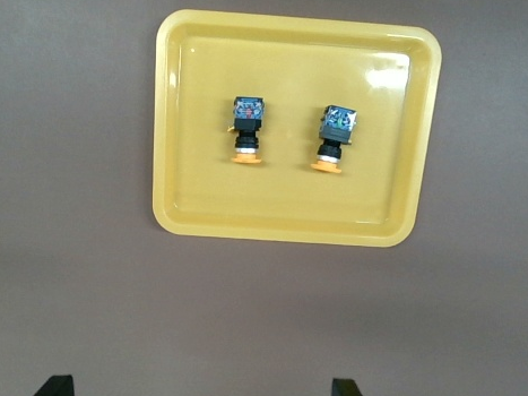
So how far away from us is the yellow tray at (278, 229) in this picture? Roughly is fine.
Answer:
56 cm
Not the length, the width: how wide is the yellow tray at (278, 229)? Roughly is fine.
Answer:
33 cm
